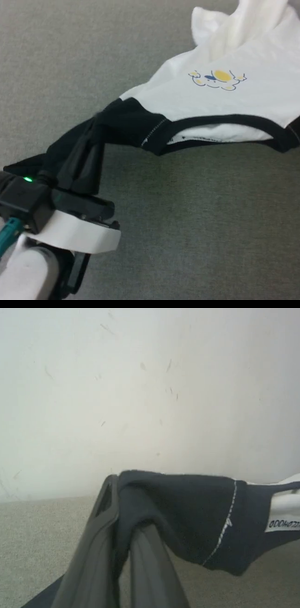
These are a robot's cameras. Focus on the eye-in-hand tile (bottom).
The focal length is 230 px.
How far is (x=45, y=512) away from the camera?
0.362m

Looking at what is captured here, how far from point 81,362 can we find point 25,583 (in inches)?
15.57

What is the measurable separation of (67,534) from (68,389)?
300 mm

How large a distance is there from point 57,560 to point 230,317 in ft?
1.908

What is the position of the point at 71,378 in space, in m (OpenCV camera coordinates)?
(-0.164, -0.165, 0.462)

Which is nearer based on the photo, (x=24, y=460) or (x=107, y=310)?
(x=107, y=310)

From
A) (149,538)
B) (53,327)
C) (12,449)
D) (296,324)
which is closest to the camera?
(149,538)

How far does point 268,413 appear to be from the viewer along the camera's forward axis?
679mm

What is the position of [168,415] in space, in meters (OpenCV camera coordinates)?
(0.044, -0.106, 0.576)

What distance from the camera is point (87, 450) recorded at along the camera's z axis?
1.792 ft

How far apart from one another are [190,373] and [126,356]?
0.162 meters

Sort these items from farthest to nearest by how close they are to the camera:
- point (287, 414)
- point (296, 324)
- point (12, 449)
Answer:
point (287, 414)
point (296, 324)
point (12, 449)

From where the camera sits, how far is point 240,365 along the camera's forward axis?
22.85 inches

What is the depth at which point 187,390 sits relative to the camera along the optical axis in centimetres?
56.2

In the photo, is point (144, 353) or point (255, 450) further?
point (255, 450)

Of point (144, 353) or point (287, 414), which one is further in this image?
point (287, 414)

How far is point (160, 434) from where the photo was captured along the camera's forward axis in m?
0.594

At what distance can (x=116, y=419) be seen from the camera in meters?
0.536

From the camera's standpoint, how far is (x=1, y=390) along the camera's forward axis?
16.76 inches

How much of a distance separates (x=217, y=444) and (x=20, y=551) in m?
0.551

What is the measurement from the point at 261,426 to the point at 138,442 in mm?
373

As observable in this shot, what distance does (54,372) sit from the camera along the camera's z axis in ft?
1.456

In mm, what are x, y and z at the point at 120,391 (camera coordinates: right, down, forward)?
(-67, -150, 509)
